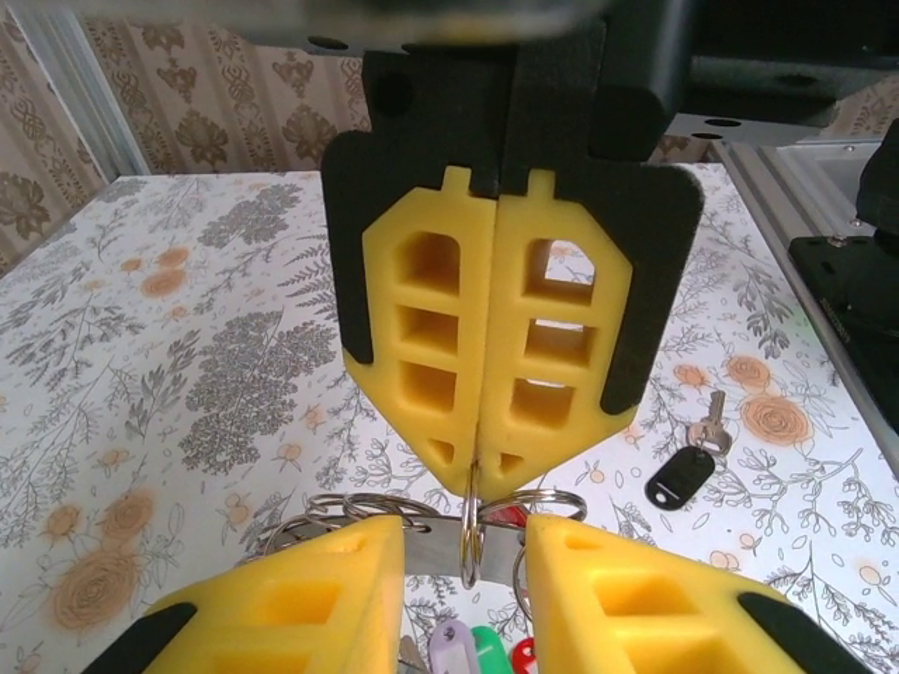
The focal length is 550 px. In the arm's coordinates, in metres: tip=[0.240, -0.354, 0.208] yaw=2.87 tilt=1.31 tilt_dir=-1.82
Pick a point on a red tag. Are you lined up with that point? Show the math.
Red tag: pixel (523, 653)
Where the gripper would land if it went straight down: (471, 571)
Error right in the picture ≈ 0.009 m
Error up in the picture ≈ 0.044 m (measured parallel to the ground, though from here the point appears below the landing spot)
Picture right, in the arm's axes = (cos(yaw), sin(yaw)) = (cos(2.87), sin(2.87)) = (-0.963, 0.268)
Picture up, in the arm's axes = (-sin(yaw), cos(yaw)) = (-0.268, -0.963)
Move = error right · picture right + error up · picture up = 0.009 · (-0.963, 0.268) + 0.044 · (-0.268, -0.963) = (-0.020, -0.040) m
New position = tip + move = (0.240, -0.354) + (-0.020, -0.040) = (0.220, -0.394) m
Distance to move = √((-0.020)² + (-0.040)²) = 0.045 m
Lined up (within 0.02 m)? 0.045 ≥ 0.02, so no
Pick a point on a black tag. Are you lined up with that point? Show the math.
Black tag: pixel (688, 469)
Where the gripper would land if it went straight down: (471, 571)
Error right in the picture ≈ 0.114 m
Error up in the picture ≈ 0.138 m
Picture right, in the arm's axes = (cos(yaw), sin(yaw)) = (cos(2.87), sin(2.87)) = (-0.963, 0.268)
Picture up, in the arm's axes = (-sin(yaw), cos(yaw)) = (-0.268, -0.963)
Move = error right · picture right + error up · picture up = 0.114 · (-0.963, 0.268) + 0.138 · (-0.268, -0.963) = (-0.147, -0.102) m
New position = tip + move = (0.240, -0.354) + (-0.147, -0.102) = (0.093, -0.456) m
Distance to move = √((-0.147)² + (-0.102)²) = 0.179 m
Lined up (within 0.02 m)? 0.179 ≥ 0.02, so no
